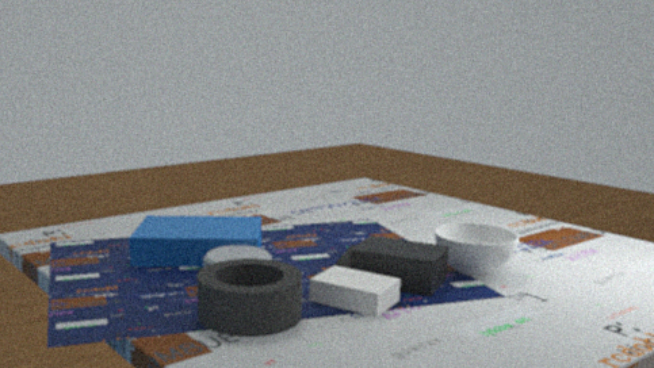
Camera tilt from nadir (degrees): 78 deg
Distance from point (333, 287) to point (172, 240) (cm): 24.4 cm
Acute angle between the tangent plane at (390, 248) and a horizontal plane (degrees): 1 deg
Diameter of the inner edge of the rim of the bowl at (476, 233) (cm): 10.1 cm
